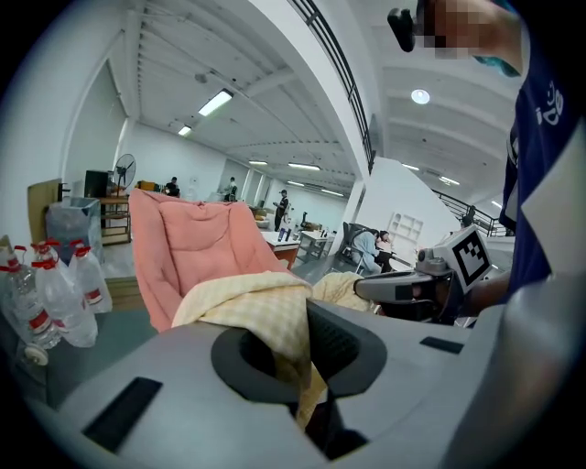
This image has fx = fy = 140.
Find the depth of the surface at (x=414, y=223). Report lengths in meters. Tell me briefly.
Answer: Depth: 3.55 m.
Depth of the surface at (x=393, y=234) from the viewer? Report lengths in meters. Tell me briefly.
Answer: Roughly 3.88 m from the viewpoint.
What's the camera's distance to the surface at (x=251, y=190)? Report lengths in meters. Answer in a sentence.
Answer: The depth is 5.59 m.
